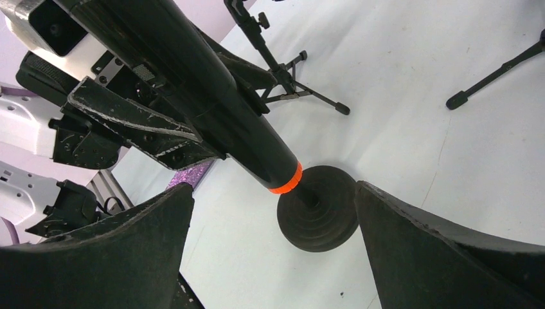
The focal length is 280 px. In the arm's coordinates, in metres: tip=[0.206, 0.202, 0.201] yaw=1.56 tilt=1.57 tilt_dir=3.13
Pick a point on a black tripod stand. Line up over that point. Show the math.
Black tripod stand: pixel (457, 101)
Going straight down, the gripper lands at: (372, 276)
Error right in the image ≈ 0.141 m
Error up in the image ≈ 0.171 m
Image right, in the arm's axes = (cos(yaw), sin(yaw)) = (cos(1.56), sin(1.56)) = (0.011, 1.000)
Image up, in the arm's axes = (-sin(yaw), cos(yaw)) = (-1.000, 0.011)
Move = error right × image right + error up × image up = 0.141 × (0.011, 1.000) + 0.171 × (-1.000, 0.011) = (-0.169, 0.143) m
New position = tip + move = (0.206, 0.202) + (-0.169, 0.143) = (0.037, 0.345) m
Length of the move = √((-0.169)² + 0.143²) = 0.221 m
Already lined up (within 0.02 m)? 0.221 ≥ 0.02, so no
